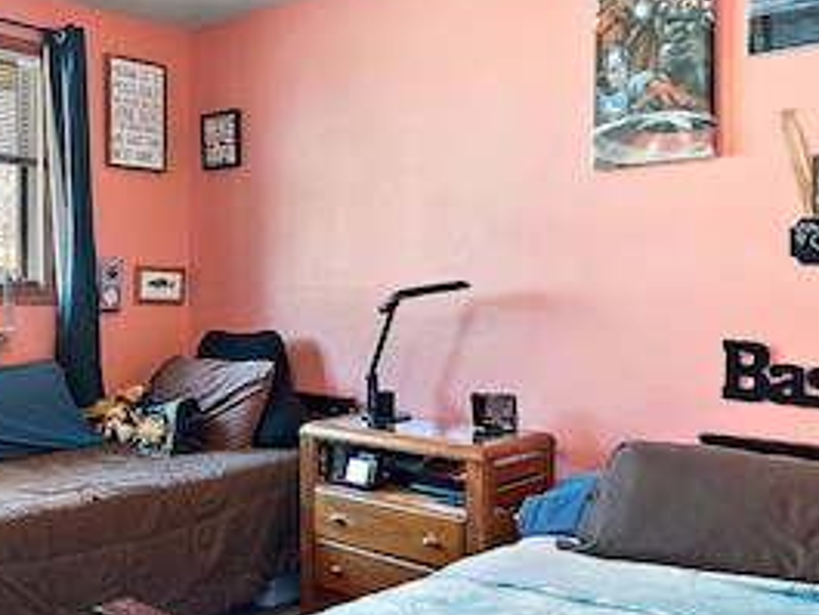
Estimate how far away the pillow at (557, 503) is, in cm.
250.4
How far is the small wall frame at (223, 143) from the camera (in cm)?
419.9
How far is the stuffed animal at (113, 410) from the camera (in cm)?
373.5
